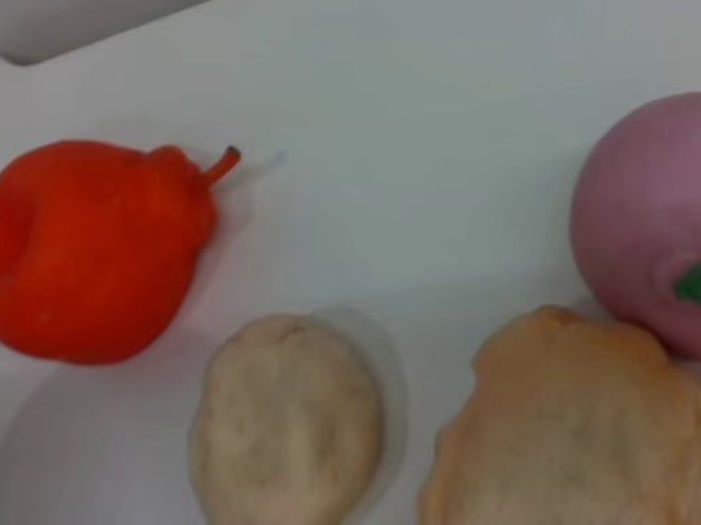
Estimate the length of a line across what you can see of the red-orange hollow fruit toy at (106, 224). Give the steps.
Real size: about 7.7 cm
Opposite edges: (100, 363), (110, 145)
Size in the image = sqrt((110 - 100)^2 + (363 - 145)^2) = 218 px
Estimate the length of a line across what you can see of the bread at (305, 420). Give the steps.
Real size: about 5.2 cm
Opposite edges: (195, 420), (382, 420)
Size in the image = 382 - 195 = 187 px
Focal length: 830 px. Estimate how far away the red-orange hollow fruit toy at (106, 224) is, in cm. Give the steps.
Depth = focal length * real size / size in the image = 830 * 7.7 / 218 = 29.3 cm
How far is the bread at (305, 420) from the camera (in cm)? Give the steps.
Depth = focal length * real size / size in the image = 830 * 5.2 / 187 = 23.1 cm
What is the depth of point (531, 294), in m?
0.244
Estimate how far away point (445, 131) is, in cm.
28.4
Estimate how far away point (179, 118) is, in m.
0.359
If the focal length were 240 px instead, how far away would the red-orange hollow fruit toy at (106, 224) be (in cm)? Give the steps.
Depth = focal length * real size / size in the image = 240 * 7.7 / 218 = 8.5 cm
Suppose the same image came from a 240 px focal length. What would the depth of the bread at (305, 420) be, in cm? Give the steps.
Depth = focal length * real size / size in the image = 240 * 5.2 / 187 = 6.7 cm
